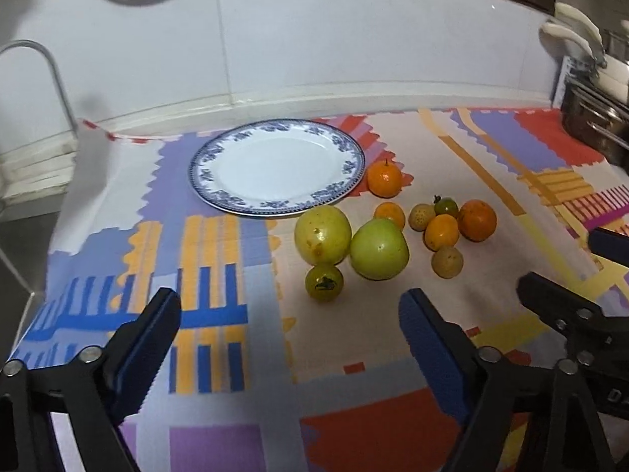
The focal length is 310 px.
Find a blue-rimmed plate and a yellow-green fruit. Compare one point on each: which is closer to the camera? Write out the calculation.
Blue-rimmed plate: pixel (269, 169), depth ≈ 38.2 cm
Yellow-green fruit: pixel (322, 234), depth ≈ 23.7 cm
Compare the depths: 23.7 < 38.2
Closer: yellow-green fruit
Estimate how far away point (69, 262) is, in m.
0.281
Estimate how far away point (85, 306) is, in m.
0.234
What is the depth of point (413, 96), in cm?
47.4
